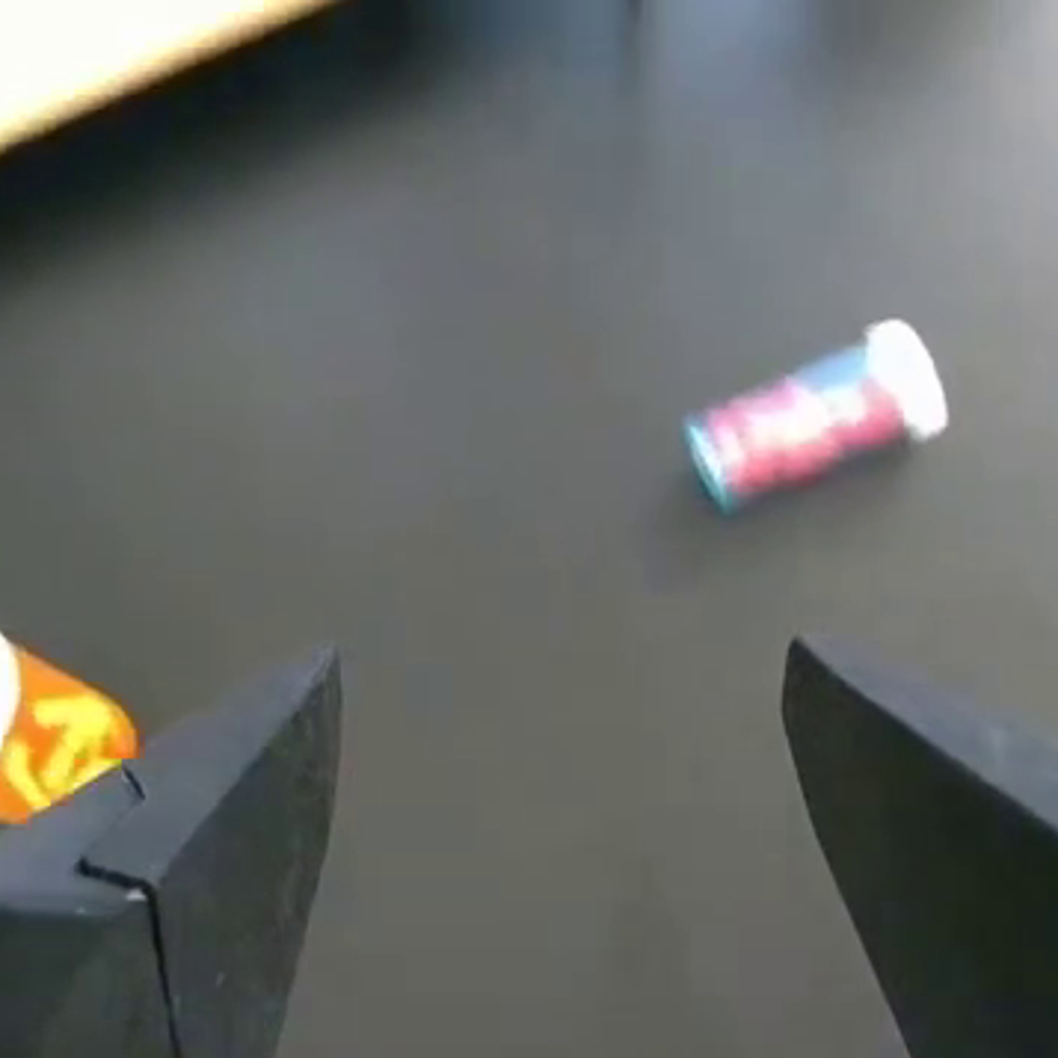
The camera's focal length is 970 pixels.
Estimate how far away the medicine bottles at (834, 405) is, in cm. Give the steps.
Physical size ~ 6.7 cm
Edge pixels: (690, 457), (938, 368)
Size in pixels = sqrt((938 - 690)**2 + (457 - 368)**2) = 263 px
Distance = focal length * physical size / size in pixels = 970 * 6.7 / 263 = 24.7 cm
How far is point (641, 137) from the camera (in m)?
0.335
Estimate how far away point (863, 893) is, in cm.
9.0
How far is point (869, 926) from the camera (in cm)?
8.9
